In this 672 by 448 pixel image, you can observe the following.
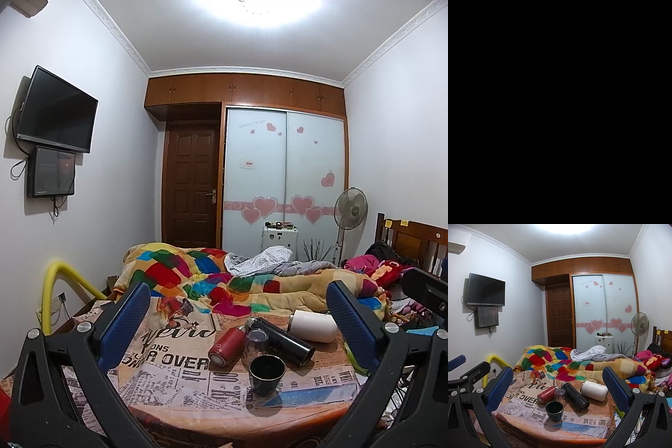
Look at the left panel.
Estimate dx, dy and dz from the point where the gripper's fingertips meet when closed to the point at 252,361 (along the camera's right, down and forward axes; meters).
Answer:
(0.044, 0.245, 0.231)

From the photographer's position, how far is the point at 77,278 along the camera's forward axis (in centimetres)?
125.0

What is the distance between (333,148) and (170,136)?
227.1cm

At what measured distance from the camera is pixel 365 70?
144.2cm

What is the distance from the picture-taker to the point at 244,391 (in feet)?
1.183

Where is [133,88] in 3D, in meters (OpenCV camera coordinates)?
(-1.048, -1.525, 1.876)

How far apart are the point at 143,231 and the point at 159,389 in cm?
253.3

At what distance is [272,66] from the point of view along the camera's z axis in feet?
6.475

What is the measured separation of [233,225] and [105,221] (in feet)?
4.574

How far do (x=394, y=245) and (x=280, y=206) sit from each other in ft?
4.423

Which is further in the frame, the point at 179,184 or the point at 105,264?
the point at 179,184

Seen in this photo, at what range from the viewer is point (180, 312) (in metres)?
0.732

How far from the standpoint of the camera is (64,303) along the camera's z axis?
1.134 metres

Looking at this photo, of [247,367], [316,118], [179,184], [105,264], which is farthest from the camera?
[179,184]

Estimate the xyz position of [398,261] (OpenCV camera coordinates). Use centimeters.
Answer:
(120.1, 26.6, 108.4)

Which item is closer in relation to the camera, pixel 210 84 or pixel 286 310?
pixel 286 310

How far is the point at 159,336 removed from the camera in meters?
0.550

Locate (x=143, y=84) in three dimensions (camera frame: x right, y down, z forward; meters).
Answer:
(-1.037, -1.708, 2.085)

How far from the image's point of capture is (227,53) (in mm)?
1752

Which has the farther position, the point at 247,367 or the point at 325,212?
the point at 325,212

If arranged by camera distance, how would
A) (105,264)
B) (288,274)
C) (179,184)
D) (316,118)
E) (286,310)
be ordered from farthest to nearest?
1. (179,184)
2. (316,118)
3. (105,264)
4. (288,274)
5. (286,310)

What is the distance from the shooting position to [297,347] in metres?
0.422

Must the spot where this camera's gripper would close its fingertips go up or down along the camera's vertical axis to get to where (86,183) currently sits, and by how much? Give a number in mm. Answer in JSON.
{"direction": "up", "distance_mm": 351}

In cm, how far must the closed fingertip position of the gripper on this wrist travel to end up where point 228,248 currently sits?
235.5

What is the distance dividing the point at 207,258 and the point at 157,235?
205.4 centimetres

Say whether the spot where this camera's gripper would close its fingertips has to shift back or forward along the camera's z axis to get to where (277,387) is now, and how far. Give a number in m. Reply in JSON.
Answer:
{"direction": "forward", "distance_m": 0.230}

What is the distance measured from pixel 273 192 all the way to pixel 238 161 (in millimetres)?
539
